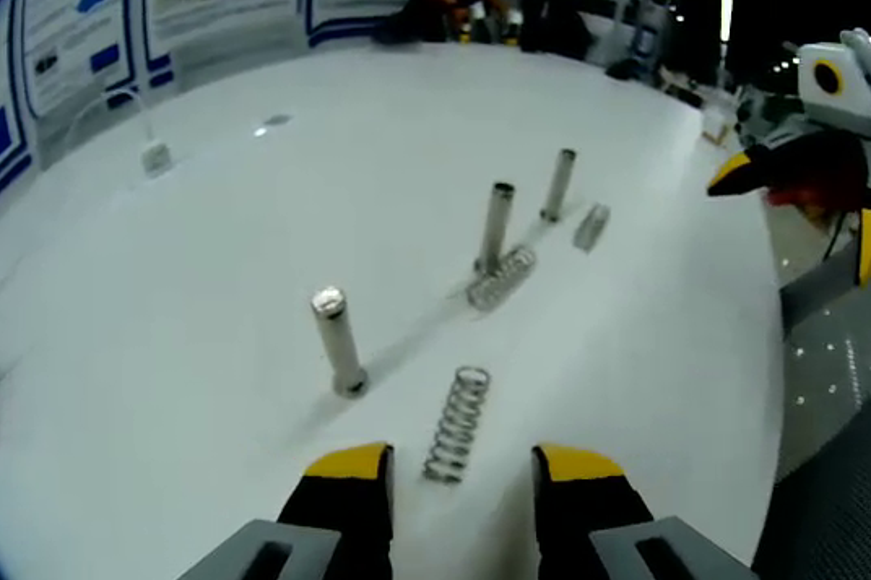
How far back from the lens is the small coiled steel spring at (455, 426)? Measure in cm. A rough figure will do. About 14 centimeters.
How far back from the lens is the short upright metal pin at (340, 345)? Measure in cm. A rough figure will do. About 11 centimeters.
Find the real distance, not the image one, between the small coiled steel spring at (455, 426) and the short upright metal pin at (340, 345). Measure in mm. About 61 millimeters.
